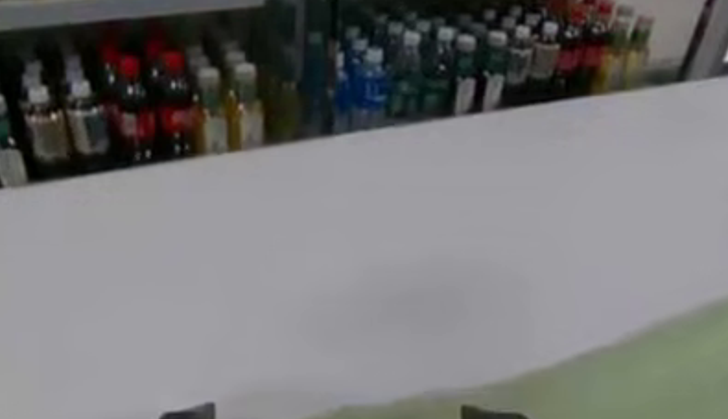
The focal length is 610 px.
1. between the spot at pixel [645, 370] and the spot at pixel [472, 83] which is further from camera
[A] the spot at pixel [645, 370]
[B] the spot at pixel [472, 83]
[B] the spot at pixel [472, 83]
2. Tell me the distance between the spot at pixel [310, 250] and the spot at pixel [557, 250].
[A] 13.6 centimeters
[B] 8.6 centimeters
[A] 13.6 centimeters
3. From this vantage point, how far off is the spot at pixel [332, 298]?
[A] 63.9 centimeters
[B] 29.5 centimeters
[B] 29.5 centimeters
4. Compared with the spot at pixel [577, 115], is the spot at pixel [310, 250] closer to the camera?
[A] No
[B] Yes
[B] Yes
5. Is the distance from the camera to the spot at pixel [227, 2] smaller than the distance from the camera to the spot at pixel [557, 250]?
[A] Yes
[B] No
[B] No
